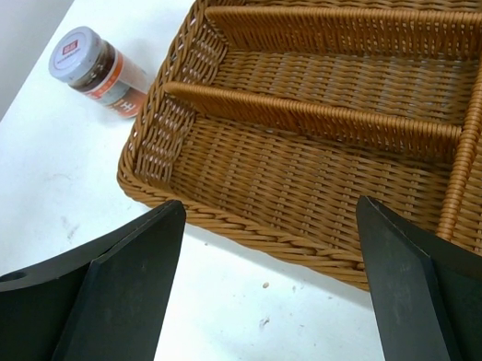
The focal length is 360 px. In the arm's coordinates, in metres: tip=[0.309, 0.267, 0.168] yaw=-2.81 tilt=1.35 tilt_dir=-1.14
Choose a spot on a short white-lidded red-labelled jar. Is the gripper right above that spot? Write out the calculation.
Short white-lidded red-labelled jar: pixel (84, 60)
Spot straight below the gripper: (331, 248)
Error right in the picture ~ -0.222 m
Error up in the picture ~ 0.197 m
Picture right, in the arm's axes = (cos(yaw), sin(yaw)) = (cos(-2.81), sin(-2.81)) = (-0.946, -0.326)
Picture up, in the arm's axes = (-sin(yaw), cos(yaw)) = (0.326, -0.946)
Move = error right * picture right + error up * picture up = -0.222 * (-0.946, -0.326) + 0.197 * (0.326, -0.946) = (0.274, -0.114) m
New position = tip + move = (0.309, 0.267) + (0.274, -0.114) = (0.583, 0.153) m
Length of the move = sqrt(0.274**2 + (-0.114)**2) = 0.297 m
Lined up (within 0.02 m)? 0.297 >= 0.02, so no
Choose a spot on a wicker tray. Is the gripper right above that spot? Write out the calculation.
Wicker tray: pixel (330, 66)
Spot straight below the gripper: (331, 248)
Error right in the picture ~ -0.001 m
Error up in the picture ~ 0.175 m
Picture right, in the arm's axes = (cos(yaw), sin(yaw)) = (cos(-2.81), sin(-2.81)) = (-0.946, -0.326)
Picture up, in the arm's axes = (-sin(yaw), cos(yaw)) = (0.326, -0.946)
Move = error right * picture right + error up * picture up = -0.001 * (-0.946, -0.326) + 0.175 * (0.326, -0.946) = (0.058, -0.165) m
New position = tip + move = (0.309, 0.267) + (0.058, -0.165) = (0.367, 0.102) m
Length of the move = sqrt(0.058**2 + (-0.165)**2) = 0.175 m
Lined up (within 0.02 m)? 0.175 >= 0.02, so no
